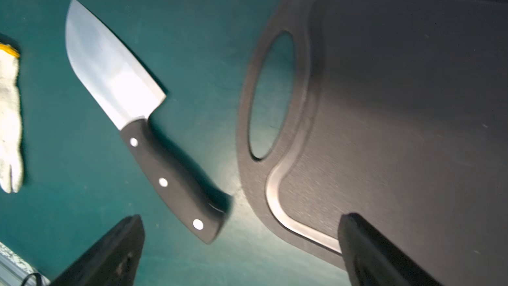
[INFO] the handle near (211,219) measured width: 33 millimetres
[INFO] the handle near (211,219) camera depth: 186 millimetres
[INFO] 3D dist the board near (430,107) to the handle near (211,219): 175 millimetres
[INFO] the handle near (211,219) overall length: 126 millimetres
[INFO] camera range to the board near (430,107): 139 millimetres
